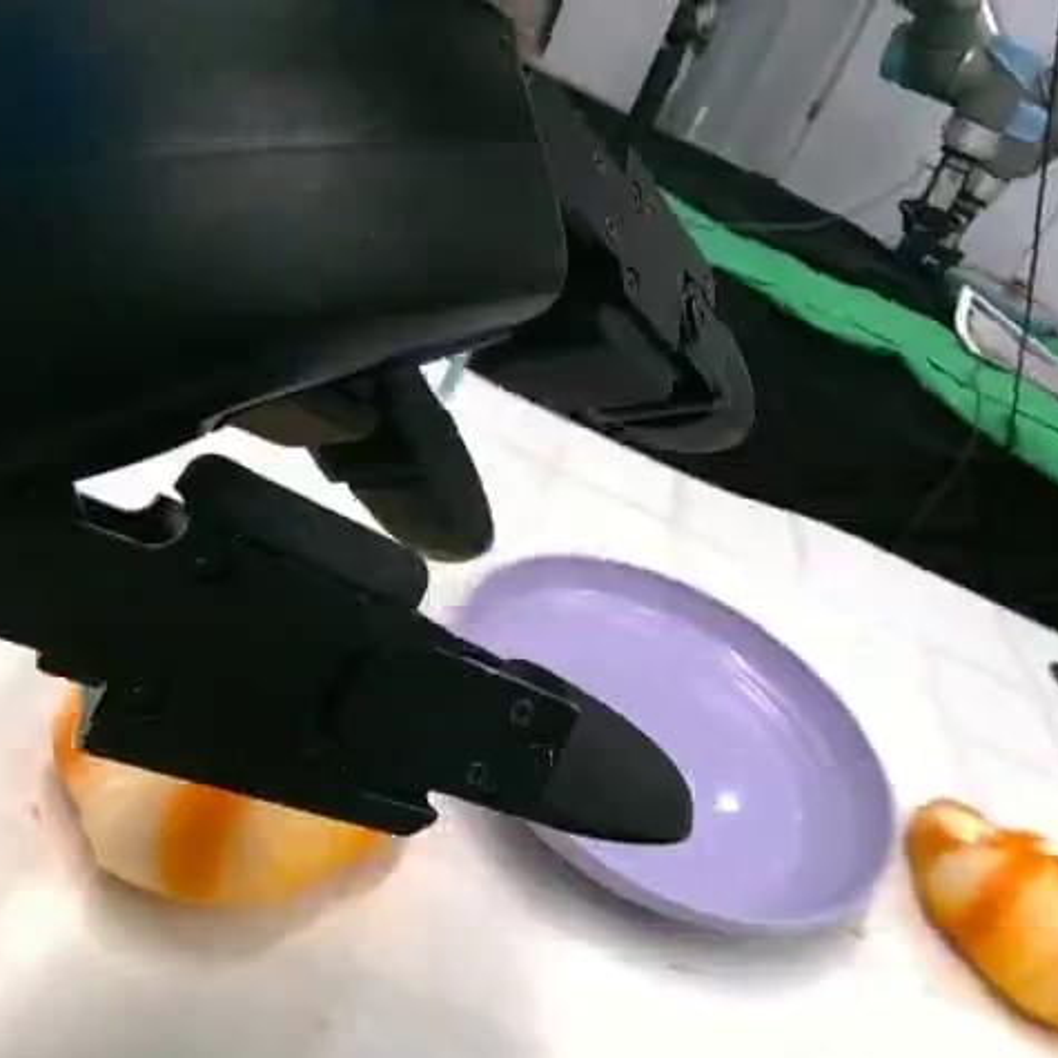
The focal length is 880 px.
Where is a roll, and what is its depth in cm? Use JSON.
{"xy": [194, 827], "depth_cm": 22.2}
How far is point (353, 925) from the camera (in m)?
0.255
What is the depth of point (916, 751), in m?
0.458
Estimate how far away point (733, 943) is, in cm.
30.5
